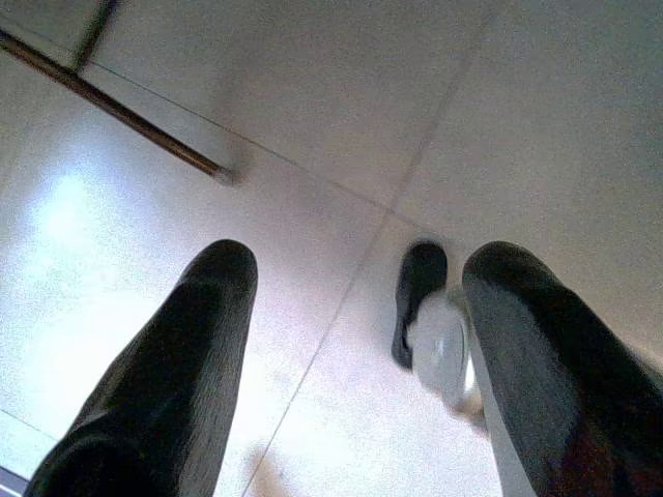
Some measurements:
Operator: Using depth, how far is the pale tiled floor @ x=312, y=125 from pixel x=345, y=132? No need to be exact. Don't use digits.
Robot: Five centimetres
Operator: Using depth, how far is pixel x=99, y=330 from pixel x=544, y=318? No need to be exact. Don't use digits.
Robot: Seventy-one centimetres
Operator: Using depth, how far is pixel x=95, y=255 from pixel x=26, y=201? No need to be exact. Don't use digits.
Robot: Fourteen centimetres
Operator: Using depth, how far is pixel x=119, y=244 from pixel x=467, y=37? No need to be exact. Don't use digits.
Robot: Sixty-one centimetres
Operator: In this picture, how far from the camera is pixel x=544, y=318? No need to be exact. Don't use digits.
Robot: Seven centimetres
